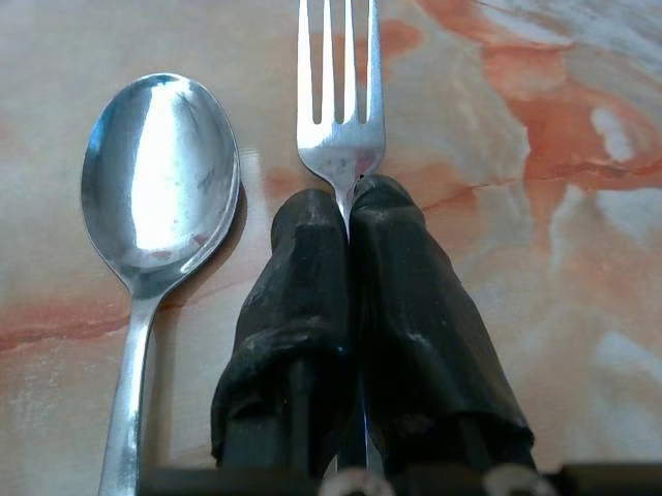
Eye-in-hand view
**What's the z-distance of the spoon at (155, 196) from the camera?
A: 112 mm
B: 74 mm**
A: 112 mm

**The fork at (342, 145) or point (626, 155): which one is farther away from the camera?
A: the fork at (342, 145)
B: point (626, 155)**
B: point (626, 155)

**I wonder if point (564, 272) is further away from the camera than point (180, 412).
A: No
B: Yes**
B: Yes

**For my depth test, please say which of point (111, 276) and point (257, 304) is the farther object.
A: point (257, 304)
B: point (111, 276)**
B: point (111, 276)

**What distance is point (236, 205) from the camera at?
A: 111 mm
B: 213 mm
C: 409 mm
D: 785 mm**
A: 111 mm

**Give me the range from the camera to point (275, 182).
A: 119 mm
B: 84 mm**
A: 119 mm

